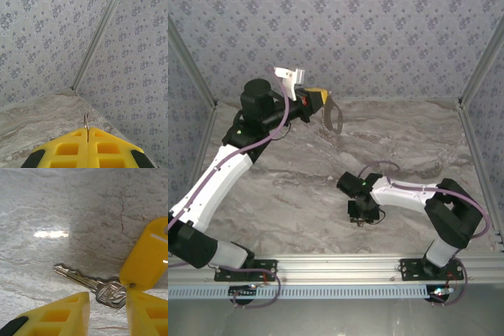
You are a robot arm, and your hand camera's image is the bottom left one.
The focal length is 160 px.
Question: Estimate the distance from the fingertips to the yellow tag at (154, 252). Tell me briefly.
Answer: Around 0.038 m to the yellow tag at (154, 252).

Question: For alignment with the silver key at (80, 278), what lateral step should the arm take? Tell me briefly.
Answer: My estimate is 0.017 m left.

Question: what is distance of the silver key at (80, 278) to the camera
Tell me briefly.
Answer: Estimated at 0.101 m.

